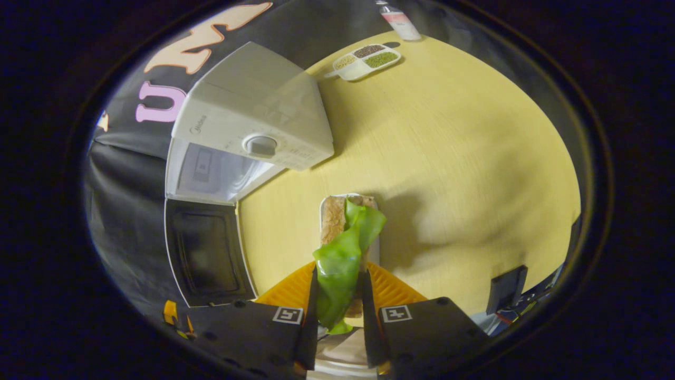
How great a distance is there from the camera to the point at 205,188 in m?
0.40

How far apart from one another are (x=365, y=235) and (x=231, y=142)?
0.646ft

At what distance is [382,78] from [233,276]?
2.275 feet

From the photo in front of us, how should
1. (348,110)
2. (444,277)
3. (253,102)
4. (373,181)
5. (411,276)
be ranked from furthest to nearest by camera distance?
(348,110) > (373,181) > (411,276) > (444,277) > (253,102)

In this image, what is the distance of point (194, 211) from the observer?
1.177 ft

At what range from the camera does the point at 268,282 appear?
1.235 feet

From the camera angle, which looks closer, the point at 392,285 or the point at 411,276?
the point at 392,285

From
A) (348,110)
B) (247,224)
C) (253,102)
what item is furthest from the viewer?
(247,224)

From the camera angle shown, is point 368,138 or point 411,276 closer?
point 411,276

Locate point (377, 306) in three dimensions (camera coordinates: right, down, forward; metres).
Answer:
(0.022, 0.068, 0.071)

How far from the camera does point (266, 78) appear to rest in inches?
6.57

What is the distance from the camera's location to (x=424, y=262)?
18.6 centimetres

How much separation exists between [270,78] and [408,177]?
10.16 inches

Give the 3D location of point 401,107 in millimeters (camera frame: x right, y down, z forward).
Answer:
(101, -158, 224)

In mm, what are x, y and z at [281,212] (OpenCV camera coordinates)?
(-126, 43, 361)

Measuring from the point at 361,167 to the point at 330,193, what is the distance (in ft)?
0.24

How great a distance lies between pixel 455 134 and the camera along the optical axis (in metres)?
0.17

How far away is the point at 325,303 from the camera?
0.09 meters

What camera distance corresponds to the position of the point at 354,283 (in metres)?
0.10

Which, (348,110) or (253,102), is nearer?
(253,102)

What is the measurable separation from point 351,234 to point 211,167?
551 mm

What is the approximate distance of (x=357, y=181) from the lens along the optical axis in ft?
0.85

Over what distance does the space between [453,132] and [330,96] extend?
26.9cm
